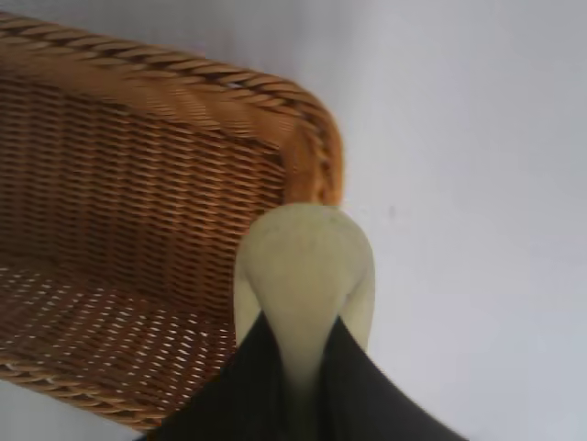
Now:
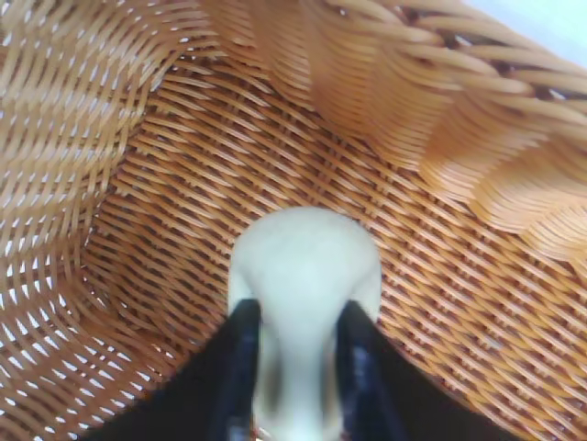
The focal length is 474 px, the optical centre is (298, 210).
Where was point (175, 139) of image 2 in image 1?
out of view
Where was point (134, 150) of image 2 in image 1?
out of view
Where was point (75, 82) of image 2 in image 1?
out of view
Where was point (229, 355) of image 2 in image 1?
on the gripper
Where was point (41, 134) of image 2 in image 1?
out of view
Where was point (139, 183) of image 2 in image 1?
out of view
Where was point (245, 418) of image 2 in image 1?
on the gripper
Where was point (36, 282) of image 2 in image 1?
out of view
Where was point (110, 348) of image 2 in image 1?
out of view
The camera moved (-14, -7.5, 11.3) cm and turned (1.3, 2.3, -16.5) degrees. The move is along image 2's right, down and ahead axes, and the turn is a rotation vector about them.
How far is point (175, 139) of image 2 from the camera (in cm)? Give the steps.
Same point in image 1: out of view, so can't triangulate
Depth: about 19.3 cm
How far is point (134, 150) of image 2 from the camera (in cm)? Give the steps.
Same point in image 1: out of view, so can't triangulate
Depth: about 20.0 cm
